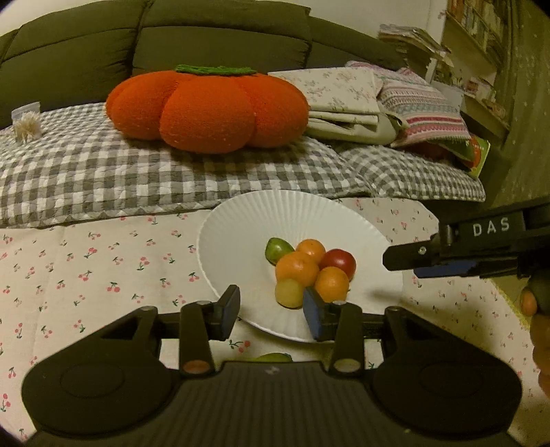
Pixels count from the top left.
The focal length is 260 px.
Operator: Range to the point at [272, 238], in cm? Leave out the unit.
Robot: 27.7
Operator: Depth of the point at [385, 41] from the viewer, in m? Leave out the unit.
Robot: 0.950
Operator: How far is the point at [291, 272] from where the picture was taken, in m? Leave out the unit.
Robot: 0.231
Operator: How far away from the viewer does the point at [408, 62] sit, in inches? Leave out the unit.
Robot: 35.6
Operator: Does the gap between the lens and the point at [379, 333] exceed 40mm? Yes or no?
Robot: Yes.
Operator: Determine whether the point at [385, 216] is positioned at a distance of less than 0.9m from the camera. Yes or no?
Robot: Yes.
